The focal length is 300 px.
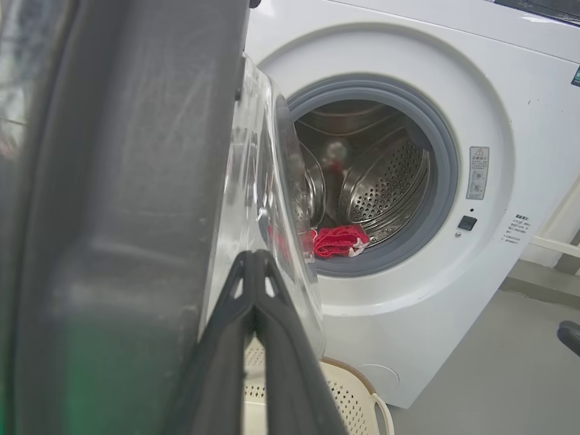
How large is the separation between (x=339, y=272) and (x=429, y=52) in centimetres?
37.1

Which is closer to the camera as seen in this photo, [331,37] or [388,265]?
[331,37]

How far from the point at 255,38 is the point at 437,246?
43.9 cm

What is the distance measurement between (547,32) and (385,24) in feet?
0.644

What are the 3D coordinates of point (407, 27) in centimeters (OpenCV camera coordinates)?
(14.9, -24.2, 37.8)

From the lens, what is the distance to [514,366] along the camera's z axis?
0.893m

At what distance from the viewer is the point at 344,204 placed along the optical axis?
829mm

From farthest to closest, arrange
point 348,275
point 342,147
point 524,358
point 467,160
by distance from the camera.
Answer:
point 524,358
point 342,147
point 348,275
point 467,160

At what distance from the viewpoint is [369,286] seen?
56.6 cm

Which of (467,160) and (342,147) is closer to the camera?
(467,160)

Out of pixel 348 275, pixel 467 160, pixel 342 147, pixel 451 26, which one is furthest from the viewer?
pixel 342 147

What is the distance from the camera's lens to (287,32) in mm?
390

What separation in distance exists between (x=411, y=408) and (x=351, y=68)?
718 mm

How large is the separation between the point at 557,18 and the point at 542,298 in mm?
1279

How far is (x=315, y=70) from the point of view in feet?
1.378

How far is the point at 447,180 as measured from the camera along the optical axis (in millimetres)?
472

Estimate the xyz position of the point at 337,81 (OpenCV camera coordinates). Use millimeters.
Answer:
(68, -195, 425)

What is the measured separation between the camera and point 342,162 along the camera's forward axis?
2.577ft

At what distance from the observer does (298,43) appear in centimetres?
39.9

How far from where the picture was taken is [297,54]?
1.348 ft

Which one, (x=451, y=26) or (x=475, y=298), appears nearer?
(x=451, y=26)

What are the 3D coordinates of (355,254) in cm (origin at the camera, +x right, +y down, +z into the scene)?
(12.5, 7.1, 58.6)

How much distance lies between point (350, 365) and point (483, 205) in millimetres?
389
